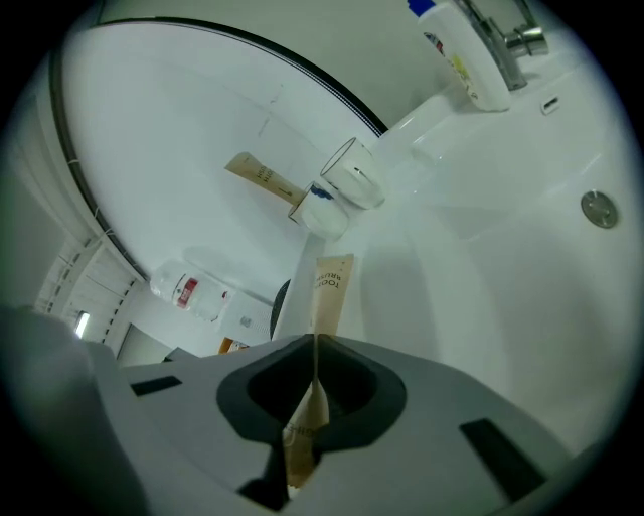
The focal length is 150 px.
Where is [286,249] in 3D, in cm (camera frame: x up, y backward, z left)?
(3.0, -52.7, 12.3)

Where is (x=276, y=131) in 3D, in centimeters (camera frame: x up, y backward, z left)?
(25.0, -24.3, 8.9)

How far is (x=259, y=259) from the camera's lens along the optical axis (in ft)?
2.024

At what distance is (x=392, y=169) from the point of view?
223mm

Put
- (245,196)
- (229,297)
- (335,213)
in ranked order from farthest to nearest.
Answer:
(229,297) > (245,196) > (335,213)

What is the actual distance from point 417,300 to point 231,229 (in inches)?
22.73

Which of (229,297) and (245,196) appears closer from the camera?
(245,196)

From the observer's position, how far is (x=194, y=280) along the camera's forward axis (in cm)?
75.5

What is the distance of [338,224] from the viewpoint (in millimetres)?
249

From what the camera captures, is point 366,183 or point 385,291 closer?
point 385,291

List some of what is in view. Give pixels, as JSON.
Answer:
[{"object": "flat tan toothbrush packet", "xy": [328, 292]}]

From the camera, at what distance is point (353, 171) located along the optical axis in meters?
0.186

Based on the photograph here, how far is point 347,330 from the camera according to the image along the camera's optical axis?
0.134 metres

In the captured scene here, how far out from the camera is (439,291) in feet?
0.305

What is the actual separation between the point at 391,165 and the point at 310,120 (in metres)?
0.168

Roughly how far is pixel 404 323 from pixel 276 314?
30.79 inches

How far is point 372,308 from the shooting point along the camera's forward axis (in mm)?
128

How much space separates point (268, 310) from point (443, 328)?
100.5cm
